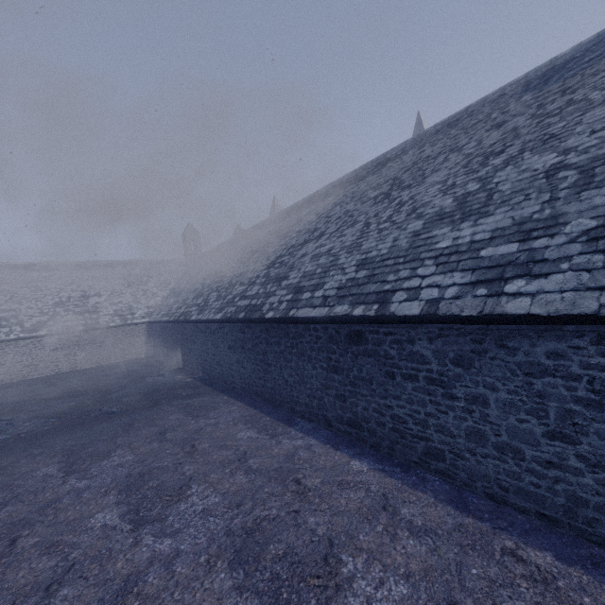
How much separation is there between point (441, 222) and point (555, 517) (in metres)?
5.16

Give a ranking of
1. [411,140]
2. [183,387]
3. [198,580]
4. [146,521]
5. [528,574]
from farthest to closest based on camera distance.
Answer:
[183,387], [411,140], [146,521], [198,580], [528,574]

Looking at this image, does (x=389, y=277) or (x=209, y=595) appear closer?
(x=209, y=595)

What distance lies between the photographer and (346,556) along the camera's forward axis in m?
3.94

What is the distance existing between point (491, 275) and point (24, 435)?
13.9 m

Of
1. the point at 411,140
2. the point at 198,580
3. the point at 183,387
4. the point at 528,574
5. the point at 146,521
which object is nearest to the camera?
the point at 528,574

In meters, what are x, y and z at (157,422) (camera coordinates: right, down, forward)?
(-4.61, 3.80, 9.61)

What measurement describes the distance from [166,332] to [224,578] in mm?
18858

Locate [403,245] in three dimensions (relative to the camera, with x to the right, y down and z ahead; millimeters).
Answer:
(2279, -1295, 6848)

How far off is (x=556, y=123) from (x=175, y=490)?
1048 centimetres

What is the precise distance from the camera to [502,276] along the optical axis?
4.46m

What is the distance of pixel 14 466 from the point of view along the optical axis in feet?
25.1

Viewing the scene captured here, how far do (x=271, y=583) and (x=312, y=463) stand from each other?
2586 millimetres

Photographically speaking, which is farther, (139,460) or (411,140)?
(411,140)

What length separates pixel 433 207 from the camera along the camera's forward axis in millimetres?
7082

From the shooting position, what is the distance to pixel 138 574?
13.2 ft

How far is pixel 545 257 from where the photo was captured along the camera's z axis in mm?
4195

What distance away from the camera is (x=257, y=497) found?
532 cm

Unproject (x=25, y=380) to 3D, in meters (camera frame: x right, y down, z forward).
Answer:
(-18.62, 5.23, 20.30)

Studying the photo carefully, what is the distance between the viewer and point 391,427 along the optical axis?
5.97 m

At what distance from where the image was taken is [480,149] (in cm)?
752

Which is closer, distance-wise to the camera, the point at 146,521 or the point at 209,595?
the point at 209,595

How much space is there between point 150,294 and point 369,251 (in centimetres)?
2528
